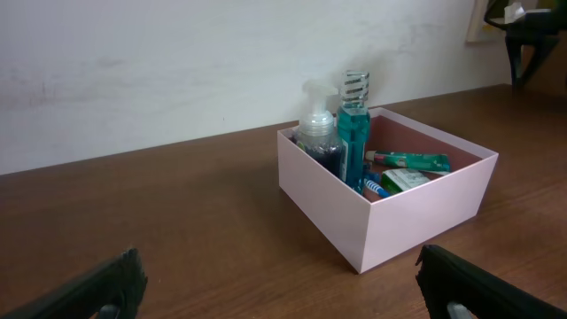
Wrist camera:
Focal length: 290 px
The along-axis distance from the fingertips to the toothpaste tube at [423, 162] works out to 294 millimeters.
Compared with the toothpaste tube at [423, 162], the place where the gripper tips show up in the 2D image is lower.
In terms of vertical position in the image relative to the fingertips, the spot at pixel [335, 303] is further down.
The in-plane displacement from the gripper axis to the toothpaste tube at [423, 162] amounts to 198 millimeters right and 110 millimeters down.
